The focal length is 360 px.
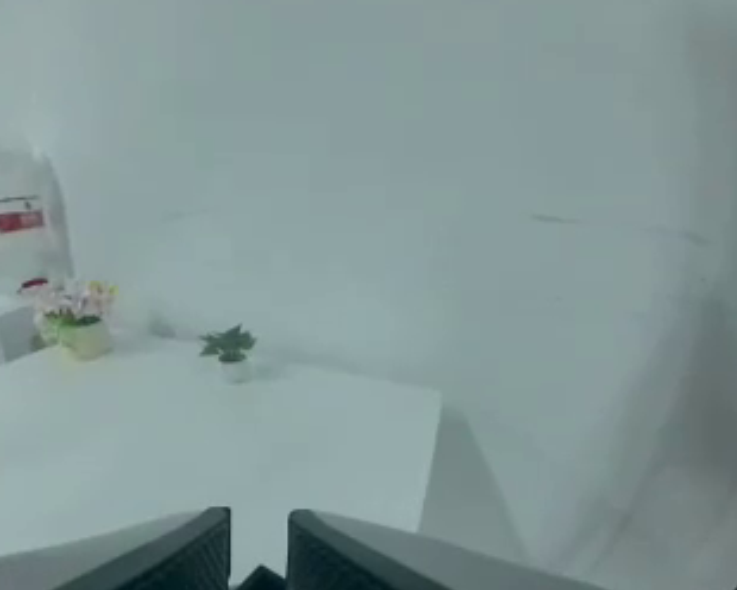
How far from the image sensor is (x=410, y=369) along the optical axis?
685 mm

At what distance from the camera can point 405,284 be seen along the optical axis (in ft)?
2.153

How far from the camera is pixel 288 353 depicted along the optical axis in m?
0.742

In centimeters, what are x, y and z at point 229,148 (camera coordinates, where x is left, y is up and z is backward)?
(26.9, 30.7, -67.7)

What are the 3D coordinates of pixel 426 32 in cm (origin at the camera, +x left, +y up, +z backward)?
(-11.6, 43.5, -55.6)

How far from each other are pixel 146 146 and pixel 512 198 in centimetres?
77.7

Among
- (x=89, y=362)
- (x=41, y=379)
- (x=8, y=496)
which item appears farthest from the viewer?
(x=89, y=362)

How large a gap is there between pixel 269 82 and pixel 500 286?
55.7cm

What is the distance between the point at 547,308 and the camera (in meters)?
0.605

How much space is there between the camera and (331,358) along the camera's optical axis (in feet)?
2.362

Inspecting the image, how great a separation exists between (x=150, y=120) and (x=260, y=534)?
866 millimetres

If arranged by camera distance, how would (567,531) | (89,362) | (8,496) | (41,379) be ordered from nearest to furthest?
1. (8,496)
2. (41,379)
3. (89,362)
4. (567,531)

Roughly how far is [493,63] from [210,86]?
0.533 meters

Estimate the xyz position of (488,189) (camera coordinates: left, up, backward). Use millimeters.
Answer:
(-197, 171, -593)

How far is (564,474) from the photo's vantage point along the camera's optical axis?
645 mm

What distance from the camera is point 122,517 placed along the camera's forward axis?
0.909ft

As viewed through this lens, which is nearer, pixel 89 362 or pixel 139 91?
pixel 89 362

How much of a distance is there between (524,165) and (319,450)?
0.531 meters

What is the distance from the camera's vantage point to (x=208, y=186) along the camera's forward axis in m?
0.706

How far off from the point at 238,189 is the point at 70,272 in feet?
2.274

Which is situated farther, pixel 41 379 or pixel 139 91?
pixel 139 91

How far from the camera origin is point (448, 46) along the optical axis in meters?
0.555

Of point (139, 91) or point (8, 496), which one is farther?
point (139, 91)
